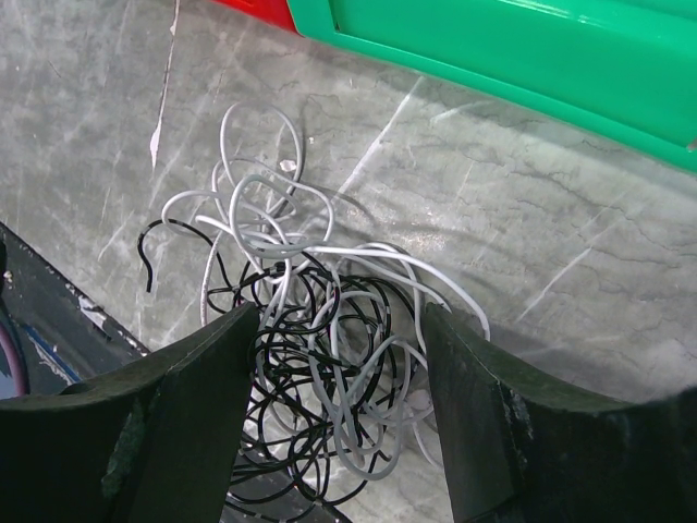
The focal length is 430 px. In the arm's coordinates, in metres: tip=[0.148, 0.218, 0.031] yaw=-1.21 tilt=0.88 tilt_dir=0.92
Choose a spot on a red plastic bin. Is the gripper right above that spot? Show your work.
Red plastic bin: pixel (279, 16)
Where the gripper would land: (361, 304)
Error right in the image ≈ -0.012 m
Error up in the image ≈ 0.094 m
Image right, in the arm's axes = (cos(yaw), sin(yaw)) = (cos(-1.21), sin(-1.21)) = (0.353, -0.936)
Image up, in the arm's axes = (-sin(yaw), cos(yaw)) = (0.936, 0.353)
Move = error right × image right + error up × image up = -0.012 × (0.353, -0.936) + 0.094 × (0.936, 0.353) = (0.084, 0.044) m
Goal = tip + move = (0.148, 0.218) + (0.084, 0.044) = (0.232, 0.262) m
Distance to move = √(0.084² + 0.044²) = 0.095 m
Lined up (within 0.02 m)? 0.095 ≥ 0.02, so no
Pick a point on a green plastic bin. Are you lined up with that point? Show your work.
Green plastic bin: pixel (606, 65)
Where the gripper would land: (361, 304)
Error right in the image ≈ 0.075 m
Error up in the image ≈ 0.067 m
Image right, in the arm's axes = (cos(yaw), sin(yaw)) = (cos(-1.21), sin(-1.21)) = (0.353, -0.936)
Image up, in the arm's axes = (-sin(yaw), cos(yaw)) = (0.936, 0.353)
Move = error right × image right + error up × image up = 0.075 × (0.353, -0.936) + 0.067 × (0.936, 0.353) = (0.089, -0.047) m
Goal = tip + move = (0.148, 0.218) + (0.089, -0.047) = (0.237, 0.171) m
Distance to move = √(0.089² + (-0.047)²) = 0.101 m
Lined up (within 0.02 m)? 0.101 ≥ 0.02, so no
